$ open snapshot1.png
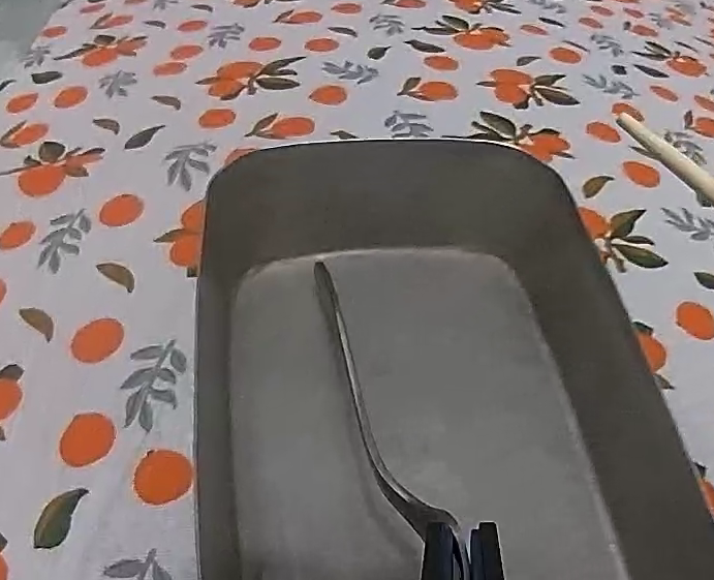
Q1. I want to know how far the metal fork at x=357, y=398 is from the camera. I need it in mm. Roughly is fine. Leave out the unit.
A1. 210

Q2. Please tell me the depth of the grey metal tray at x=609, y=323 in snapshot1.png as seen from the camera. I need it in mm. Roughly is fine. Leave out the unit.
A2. 189

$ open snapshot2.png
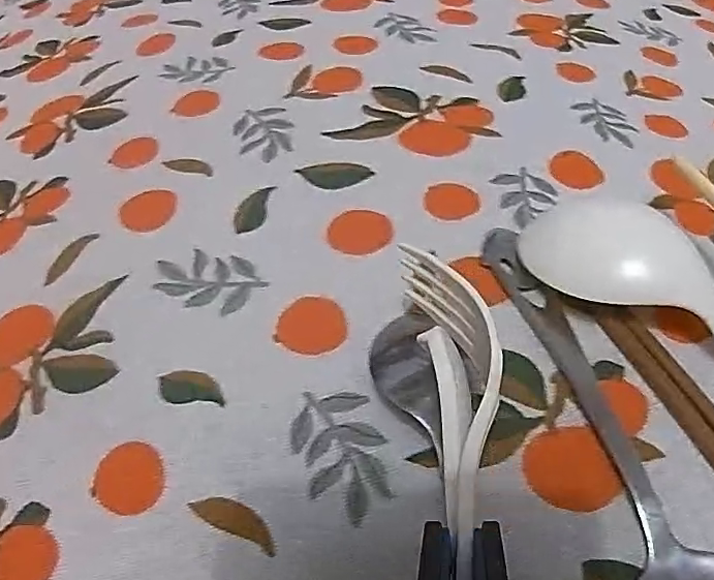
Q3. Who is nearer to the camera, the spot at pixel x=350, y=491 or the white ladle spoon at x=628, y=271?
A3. spot at pixel x=350, y=491

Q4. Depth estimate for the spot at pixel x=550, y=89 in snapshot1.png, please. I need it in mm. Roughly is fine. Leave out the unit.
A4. 369

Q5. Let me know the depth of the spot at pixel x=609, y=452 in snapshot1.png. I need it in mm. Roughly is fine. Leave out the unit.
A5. 187

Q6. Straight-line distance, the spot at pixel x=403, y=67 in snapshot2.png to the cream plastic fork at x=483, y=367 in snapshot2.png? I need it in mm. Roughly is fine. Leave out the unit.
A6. 168

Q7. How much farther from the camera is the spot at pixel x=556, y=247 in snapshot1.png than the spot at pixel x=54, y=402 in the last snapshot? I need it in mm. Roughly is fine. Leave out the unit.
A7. 49

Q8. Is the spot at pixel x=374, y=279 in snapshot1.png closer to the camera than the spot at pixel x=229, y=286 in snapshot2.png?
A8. No

